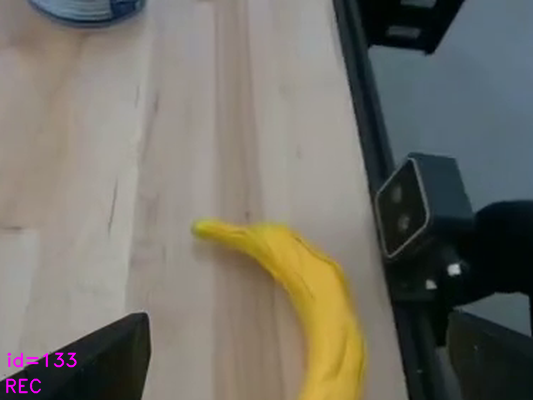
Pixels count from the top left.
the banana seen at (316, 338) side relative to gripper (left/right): right
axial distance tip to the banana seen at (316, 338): 8.0 centimeters
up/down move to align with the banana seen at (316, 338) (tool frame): 5.0 centimeters down
